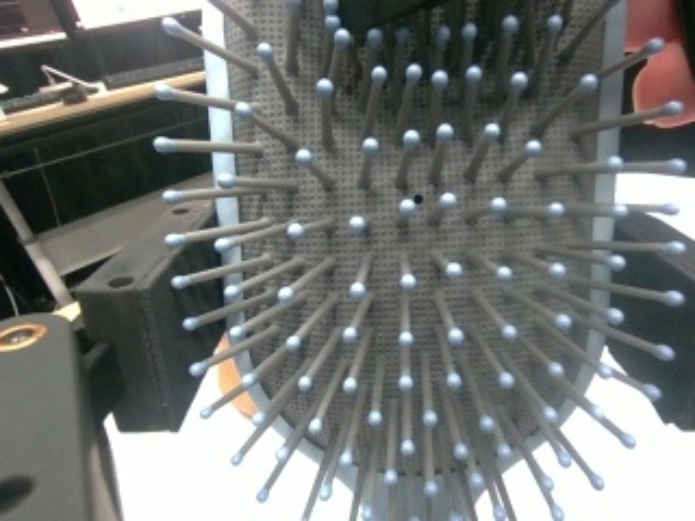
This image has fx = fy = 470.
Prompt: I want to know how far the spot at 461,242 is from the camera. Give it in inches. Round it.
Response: 4 inches

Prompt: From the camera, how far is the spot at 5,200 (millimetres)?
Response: 1384 millimetres

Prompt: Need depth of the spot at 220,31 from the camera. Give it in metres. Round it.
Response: 0.09 metres

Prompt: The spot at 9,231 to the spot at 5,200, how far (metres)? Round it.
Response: 0.11 metres

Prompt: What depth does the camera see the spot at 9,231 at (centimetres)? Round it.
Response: 145 centimetres

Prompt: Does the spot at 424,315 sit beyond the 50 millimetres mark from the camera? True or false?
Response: true

